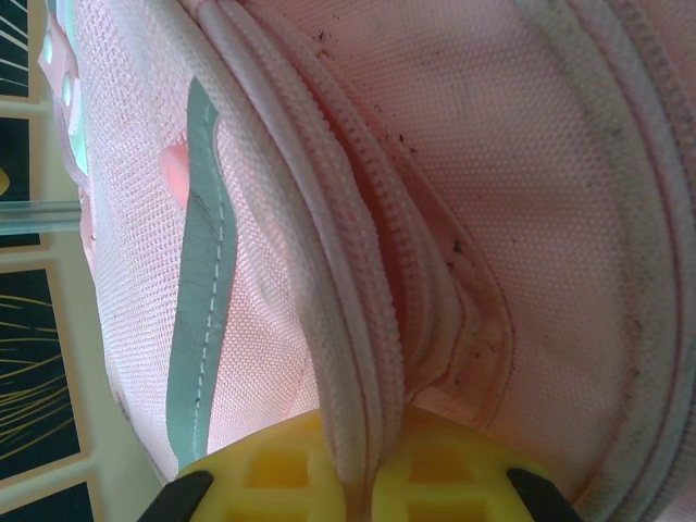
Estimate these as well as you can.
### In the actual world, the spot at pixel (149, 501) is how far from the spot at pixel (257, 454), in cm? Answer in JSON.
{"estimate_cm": 74}

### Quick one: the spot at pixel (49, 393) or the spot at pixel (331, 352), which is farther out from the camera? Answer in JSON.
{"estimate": "spot at pixel (49, 393)"}

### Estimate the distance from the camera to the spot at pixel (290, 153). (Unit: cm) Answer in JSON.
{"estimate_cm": 6}

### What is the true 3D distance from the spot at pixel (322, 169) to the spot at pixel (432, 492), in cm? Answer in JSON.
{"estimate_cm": 5}

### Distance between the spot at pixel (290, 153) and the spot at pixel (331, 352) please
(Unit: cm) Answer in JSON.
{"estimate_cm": 3}

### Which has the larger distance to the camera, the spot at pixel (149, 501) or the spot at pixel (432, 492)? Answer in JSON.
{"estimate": "spot at pixel (149, 501)"}

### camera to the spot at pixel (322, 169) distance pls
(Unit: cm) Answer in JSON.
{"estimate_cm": 6}

